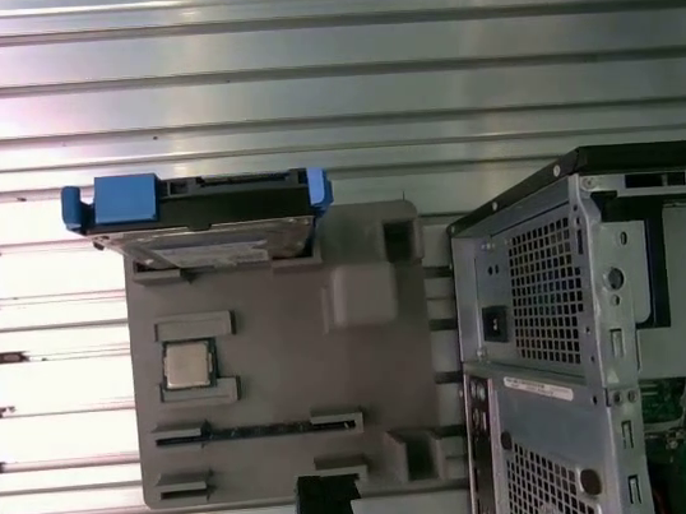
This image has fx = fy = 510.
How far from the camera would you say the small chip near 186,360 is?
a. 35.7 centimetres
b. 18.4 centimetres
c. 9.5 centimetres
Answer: a
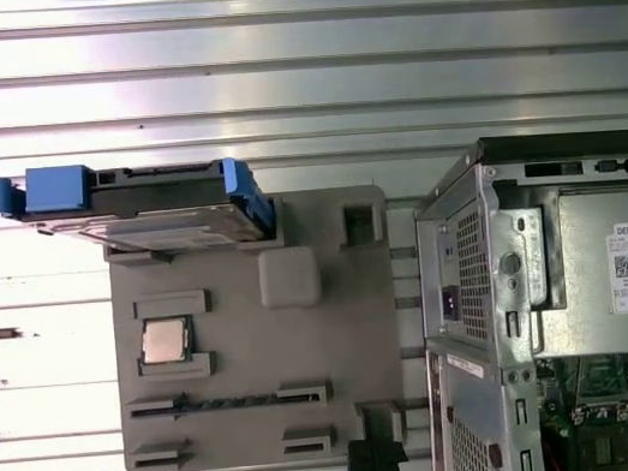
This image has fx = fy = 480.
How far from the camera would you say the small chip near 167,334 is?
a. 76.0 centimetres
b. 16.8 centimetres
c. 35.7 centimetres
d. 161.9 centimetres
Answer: c
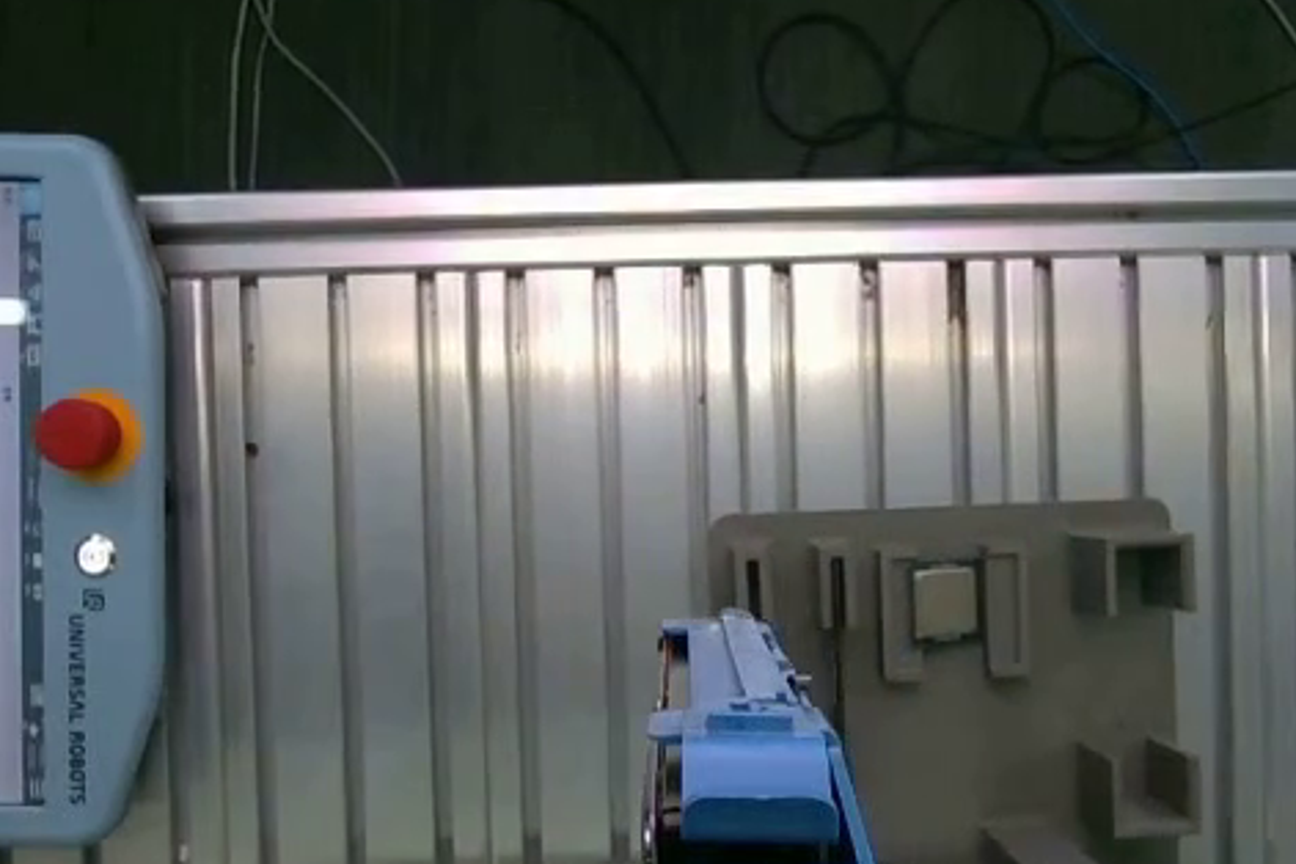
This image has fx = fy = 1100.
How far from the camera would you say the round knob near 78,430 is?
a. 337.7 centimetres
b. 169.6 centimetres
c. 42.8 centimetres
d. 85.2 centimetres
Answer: c
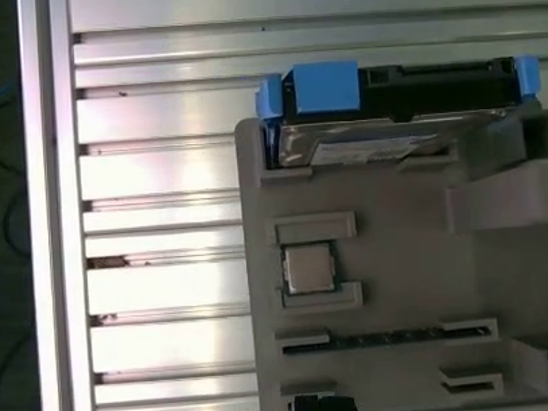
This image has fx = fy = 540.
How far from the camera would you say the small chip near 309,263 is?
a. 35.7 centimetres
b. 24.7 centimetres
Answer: a
